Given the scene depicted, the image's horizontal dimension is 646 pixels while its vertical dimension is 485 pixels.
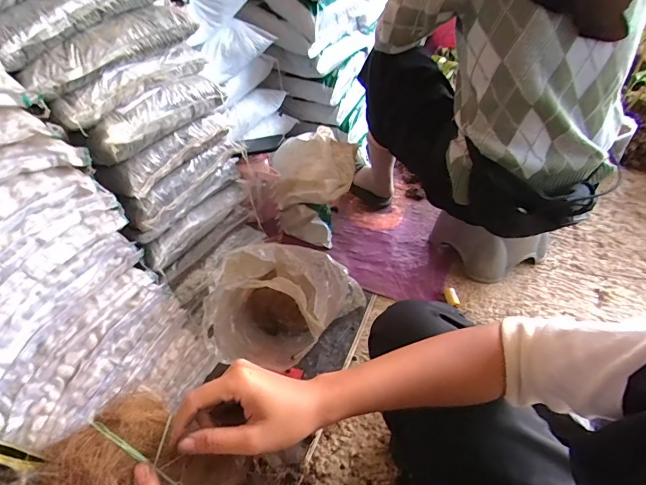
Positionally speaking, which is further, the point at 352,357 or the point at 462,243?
the point at 462,243

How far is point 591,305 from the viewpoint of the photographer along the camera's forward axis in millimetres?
933

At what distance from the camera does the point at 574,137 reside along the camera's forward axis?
0.729 m

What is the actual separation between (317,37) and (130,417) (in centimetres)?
105.0

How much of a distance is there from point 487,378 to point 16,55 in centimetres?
65.6

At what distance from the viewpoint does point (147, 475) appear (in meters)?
0.287

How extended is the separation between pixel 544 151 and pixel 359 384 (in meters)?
0.616

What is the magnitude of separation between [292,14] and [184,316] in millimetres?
815

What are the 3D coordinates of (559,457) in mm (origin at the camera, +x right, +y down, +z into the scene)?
(242, 221, 409)

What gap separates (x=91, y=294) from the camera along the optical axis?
623 mm

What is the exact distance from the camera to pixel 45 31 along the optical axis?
20.51 inches

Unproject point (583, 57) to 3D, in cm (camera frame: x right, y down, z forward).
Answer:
(43.7, -31.0, 66.9)

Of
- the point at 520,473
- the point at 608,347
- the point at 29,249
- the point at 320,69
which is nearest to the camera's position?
the point at 608,347

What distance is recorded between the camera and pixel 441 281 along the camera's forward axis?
3.289 feet

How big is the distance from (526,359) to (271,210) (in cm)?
79.1

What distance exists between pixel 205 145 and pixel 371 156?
0.526 metres

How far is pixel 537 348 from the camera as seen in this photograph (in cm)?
34.3

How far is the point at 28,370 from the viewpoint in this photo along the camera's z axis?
1.798ft

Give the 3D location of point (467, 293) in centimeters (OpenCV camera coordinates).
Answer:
(35.3, 12.4, 97.1)

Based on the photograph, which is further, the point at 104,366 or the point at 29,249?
the point at 104,366

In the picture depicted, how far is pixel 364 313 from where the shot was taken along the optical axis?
0.962 metres

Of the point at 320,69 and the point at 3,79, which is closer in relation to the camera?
the point at 3,79

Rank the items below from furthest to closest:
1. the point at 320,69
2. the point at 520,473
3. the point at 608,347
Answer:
the point at 320,69 → the point at 520,473 → the point at 608,347
